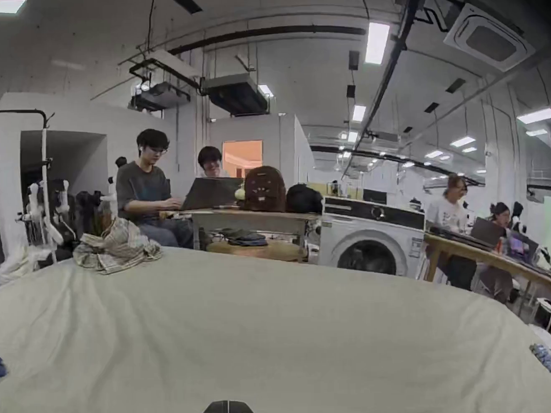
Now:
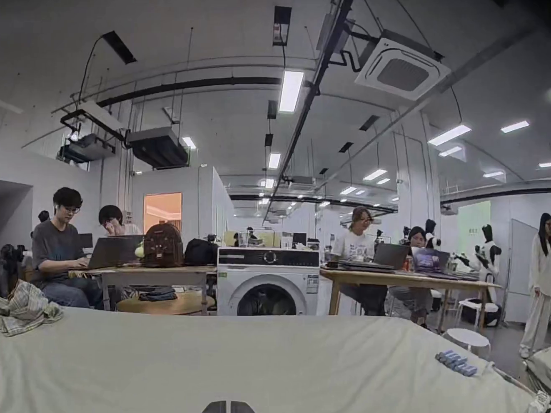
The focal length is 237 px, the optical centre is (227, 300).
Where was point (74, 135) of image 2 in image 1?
[145, 84]
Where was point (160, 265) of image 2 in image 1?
[262, 209]
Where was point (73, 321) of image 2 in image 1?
[174, 261]
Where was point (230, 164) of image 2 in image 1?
[310, 114]
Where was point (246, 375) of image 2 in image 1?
[387, 331]
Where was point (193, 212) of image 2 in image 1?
[275, 161]
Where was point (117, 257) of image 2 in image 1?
[213, 199]
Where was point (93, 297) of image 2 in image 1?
[182, 238]
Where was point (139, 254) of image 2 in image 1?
[239, 196]
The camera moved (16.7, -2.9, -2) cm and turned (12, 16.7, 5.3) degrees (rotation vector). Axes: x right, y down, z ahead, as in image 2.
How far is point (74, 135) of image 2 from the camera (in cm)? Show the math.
In image 1: (145, 84)
Lens distortion: too large to triangulate
Depth: about 385.8 cm
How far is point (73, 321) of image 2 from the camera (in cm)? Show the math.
In image 1: (174, 261)
Lens distortion: too large to triangulate
Depth: about 82.0 cm
